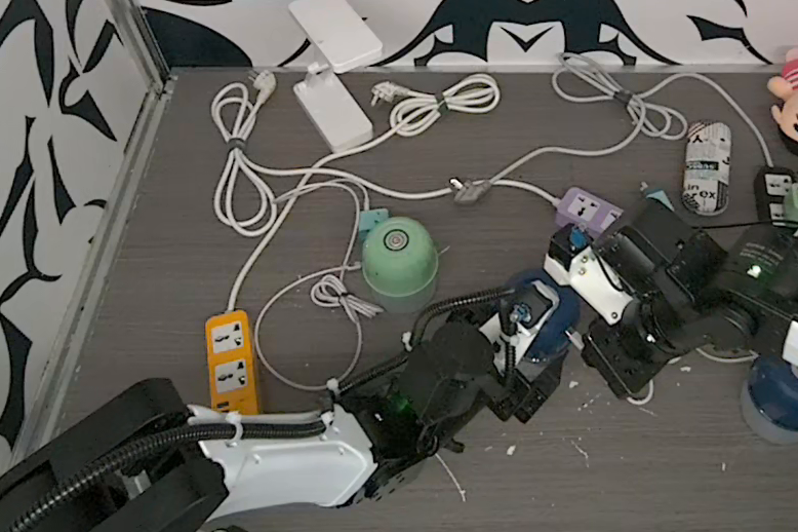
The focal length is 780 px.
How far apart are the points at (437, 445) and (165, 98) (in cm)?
78.6
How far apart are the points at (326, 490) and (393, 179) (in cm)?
54.1
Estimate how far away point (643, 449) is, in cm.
86.4
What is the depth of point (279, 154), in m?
1.108
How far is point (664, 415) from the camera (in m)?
0.883
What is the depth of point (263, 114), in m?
1.167
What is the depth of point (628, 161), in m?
1.108
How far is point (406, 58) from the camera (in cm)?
124.5
